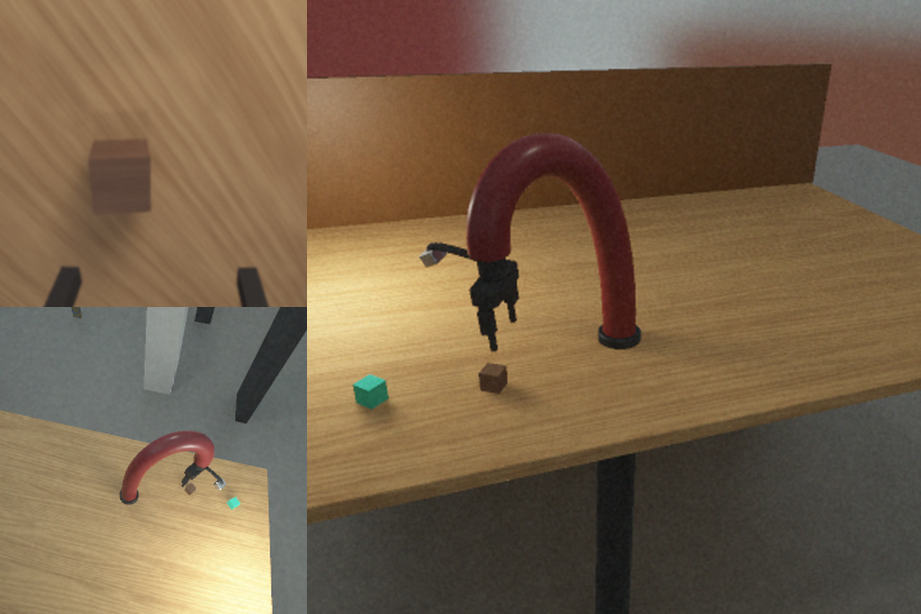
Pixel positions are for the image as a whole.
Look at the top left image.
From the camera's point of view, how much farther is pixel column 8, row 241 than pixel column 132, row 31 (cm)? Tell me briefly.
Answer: Around 4.4 centimetres deeper.
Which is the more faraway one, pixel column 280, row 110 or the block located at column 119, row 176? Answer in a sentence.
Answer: Pixel column 280, row 110 is the farther one.
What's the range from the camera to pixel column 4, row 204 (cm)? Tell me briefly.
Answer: Approximately 25.1 centimetres.
